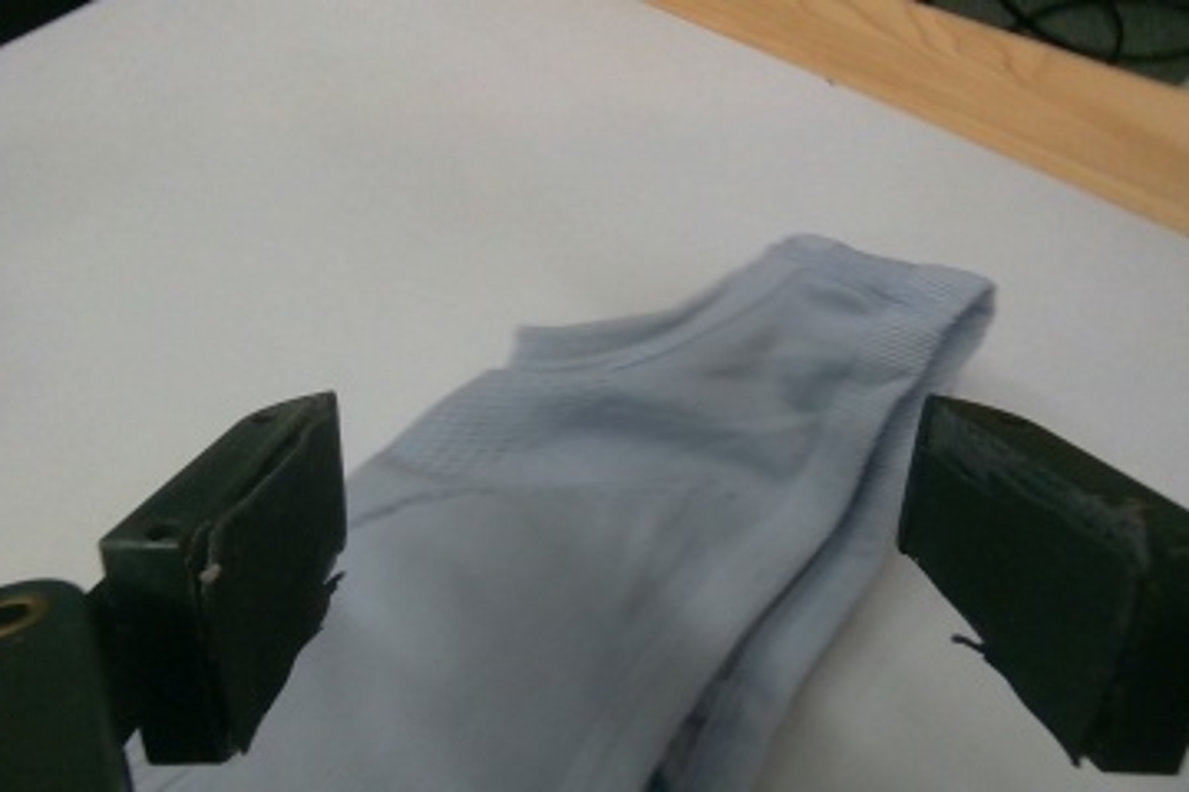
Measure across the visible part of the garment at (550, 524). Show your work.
True span ≈ 12.2 cm
Endpoints: (416, 425), (788, 700)
Span in pixels = √((788 - 416)² + (700 - 425)²) = 463 px
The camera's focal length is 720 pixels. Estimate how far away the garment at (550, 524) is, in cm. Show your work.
Depth = focal length · true span / span in pixels = 720 · 12.2 / 463 = 19.0 cm
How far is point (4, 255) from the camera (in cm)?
31.2
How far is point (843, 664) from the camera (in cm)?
16.9
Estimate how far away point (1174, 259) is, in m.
0.220
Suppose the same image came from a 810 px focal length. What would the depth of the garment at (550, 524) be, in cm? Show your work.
Depth = focal length · true span / span in pixels = 810 · 12.2 / 463 = 21.3 cm
